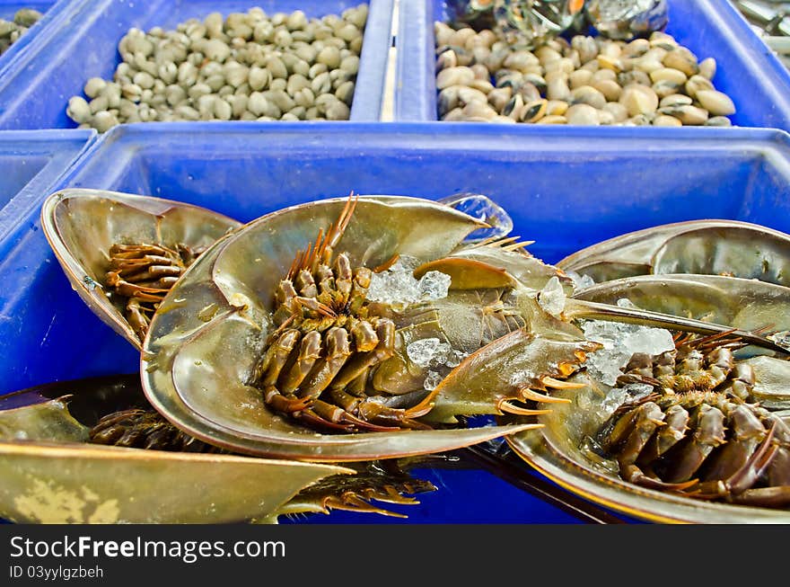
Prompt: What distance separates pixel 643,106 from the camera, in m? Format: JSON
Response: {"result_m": 0.746}

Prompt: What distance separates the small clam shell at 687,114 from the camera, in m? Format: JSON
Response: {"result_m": 0.729}

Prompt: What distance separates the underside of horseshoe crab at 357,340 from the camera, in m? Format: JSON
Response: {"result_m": 0.418}

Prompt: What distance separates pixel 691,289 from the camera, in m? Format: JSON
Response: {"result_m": 0.482}

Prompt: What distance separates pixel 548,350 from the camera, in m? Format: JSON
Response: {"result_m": 0.412}

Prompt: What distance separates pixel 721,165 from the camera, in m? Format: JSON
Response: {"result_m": 0.568}

